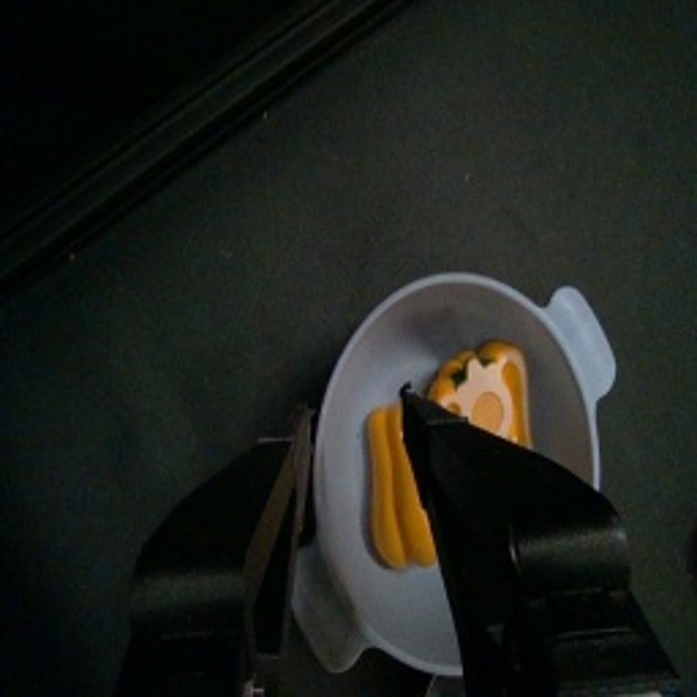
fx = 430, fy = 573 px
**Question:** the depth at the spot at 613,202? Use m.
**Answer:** Estimated at 0.22 m.

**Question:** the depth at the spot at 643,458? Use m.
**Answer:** Estimated at 0.22 m.

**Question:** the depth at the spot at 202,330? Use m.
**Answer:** Estimated at 0.20 m.

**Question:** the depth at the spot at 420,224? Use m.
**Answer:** Estimated at 0.21 m.

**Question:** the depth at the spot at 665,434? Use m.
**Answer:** Estimated at 0.22 m.

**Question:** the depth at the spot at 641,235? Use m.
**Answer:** Estimated at 0.22 m.

